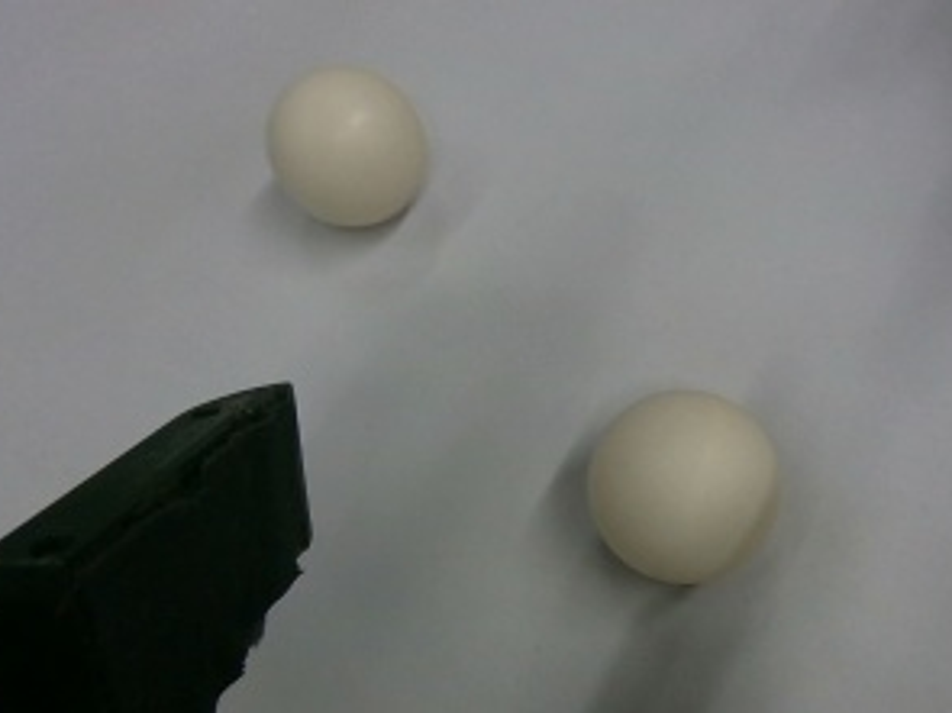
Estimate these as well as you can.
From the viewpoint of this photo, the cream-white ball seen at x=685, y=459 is 0.13 m away.
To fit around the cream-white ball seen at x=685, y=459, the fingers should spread 0.04 m.
